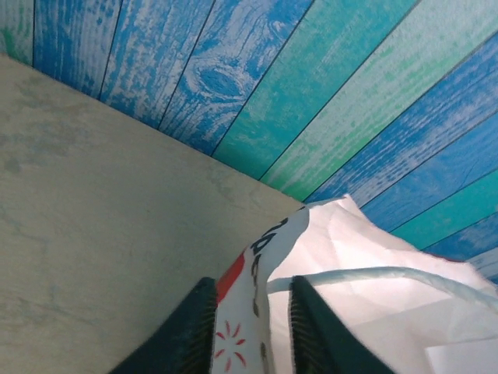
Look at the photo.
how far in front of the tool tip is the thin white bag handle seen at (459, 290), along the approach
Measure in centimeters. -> 5.9 cm forward.
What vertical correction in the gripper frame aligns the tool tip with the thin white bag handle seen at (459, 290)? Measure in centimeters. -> Move 6.0 cm down.
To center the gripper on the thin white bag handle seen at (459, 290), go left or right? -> Right, I think.
